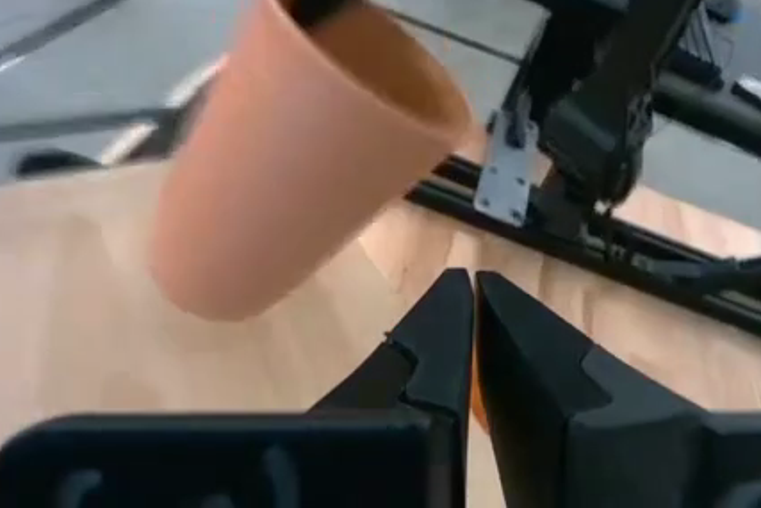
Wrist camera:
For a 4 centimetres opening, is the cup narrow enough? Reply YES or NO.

NO

